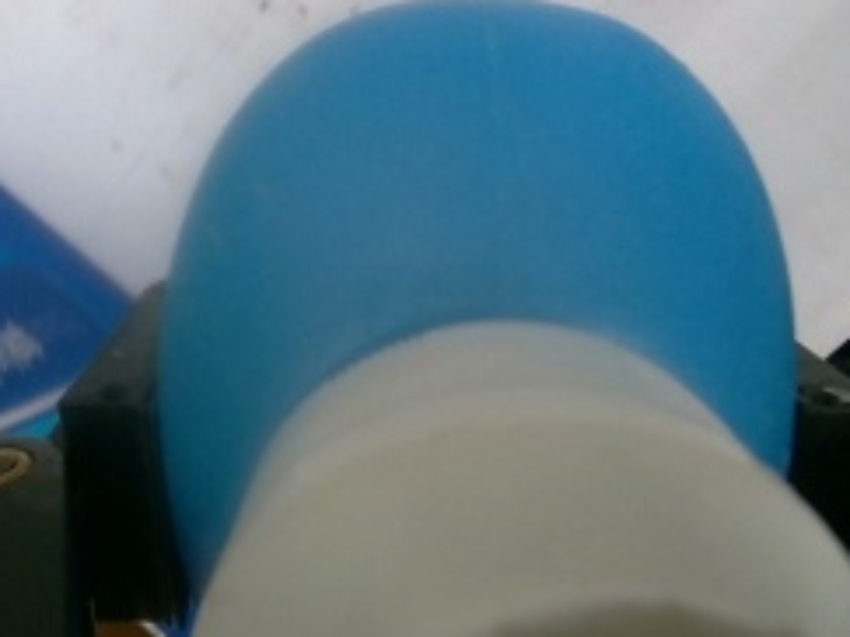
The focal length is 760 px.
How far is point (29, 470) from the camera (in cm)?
8.5
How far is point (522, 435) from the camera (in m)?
0.061
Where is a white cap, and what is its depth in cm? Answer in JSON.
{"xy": [519, 551], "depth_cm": 5.4}
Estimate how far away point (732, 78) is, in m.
0.317
